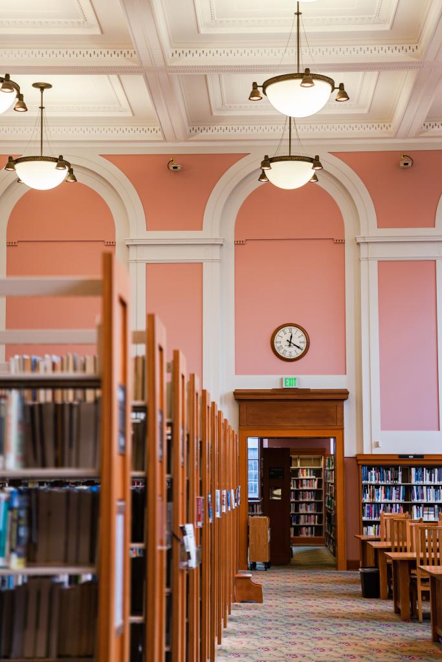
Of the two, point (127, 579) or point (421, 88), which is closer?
point (127, 579)

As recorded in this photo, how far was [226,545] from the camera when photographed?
9.27 meters

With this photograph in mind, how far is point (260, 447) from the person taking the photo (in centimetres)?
1509

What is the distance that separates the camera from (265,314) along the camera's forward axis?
1394 centimetres

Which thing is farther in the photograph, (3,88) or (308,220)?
(308,220)

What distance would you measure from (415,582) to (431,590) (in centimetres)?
141

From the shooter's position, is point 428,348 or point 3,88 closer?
point 3,88

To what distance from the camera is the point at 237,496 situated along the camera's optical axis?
1178cm

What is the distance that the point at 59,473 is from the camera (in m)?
3.24

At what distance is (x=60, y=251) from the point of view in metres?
14.0

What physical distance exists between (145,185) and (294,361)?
12.7 feet

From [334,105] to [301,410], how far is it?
16.2 feet

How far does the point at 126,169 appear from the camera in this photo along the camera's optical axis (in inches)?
555

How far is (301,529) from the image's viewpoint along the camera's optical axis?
18.4m

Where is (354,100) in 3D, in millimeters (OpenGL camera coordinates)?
(2113, 3657, -13273)

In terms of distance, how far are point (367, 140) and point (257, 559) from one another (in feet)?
23.2

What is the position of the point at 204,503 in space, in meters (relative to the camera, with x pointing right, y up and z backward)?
(-0.13, -1.32, -6.39)

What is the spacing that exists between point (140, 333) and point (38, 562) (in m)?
1.62

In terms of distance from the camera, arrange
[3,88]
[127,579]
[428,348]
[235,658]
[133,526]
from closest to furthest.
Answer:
[127,579] < [133,526] < [235,658] < [3,88] < [428,348]

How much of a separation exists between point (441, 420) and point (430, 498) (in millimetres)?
1264

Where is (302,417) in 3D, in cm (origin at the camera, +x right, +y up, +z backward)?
(132, -141, -1357)

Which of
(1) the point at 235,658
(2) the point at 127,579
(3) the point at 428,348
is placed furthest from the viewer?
(3) the point at 428,348

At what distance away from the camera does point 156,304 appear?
13.9m
